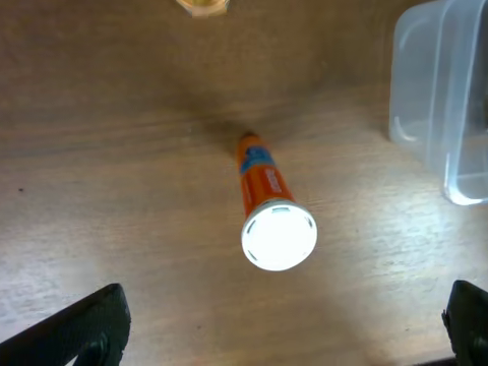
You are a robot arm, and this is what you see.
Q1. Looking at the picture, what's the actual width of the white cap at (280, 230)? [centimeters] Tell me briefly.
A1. Just about 3.3 cm.

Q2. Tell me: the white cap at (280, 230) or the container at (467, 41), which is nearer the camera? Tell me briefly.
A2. The closer one is the white cap.

